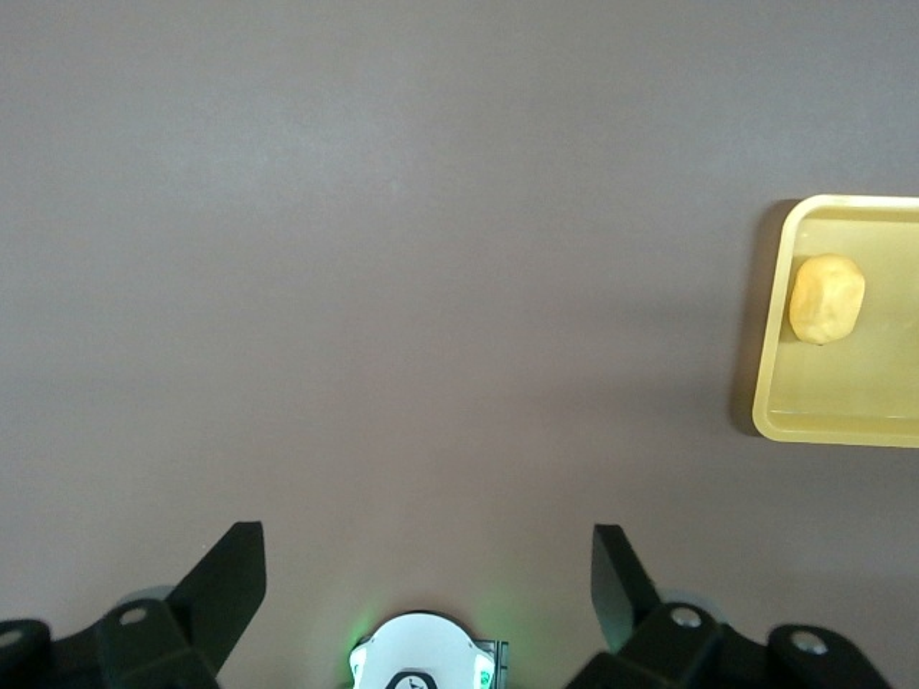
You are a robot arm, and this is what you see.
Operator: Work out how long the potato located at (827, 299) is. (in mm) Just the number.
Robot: 90
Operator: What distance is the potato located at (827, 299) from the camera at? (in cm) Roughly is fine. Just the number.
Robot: 54
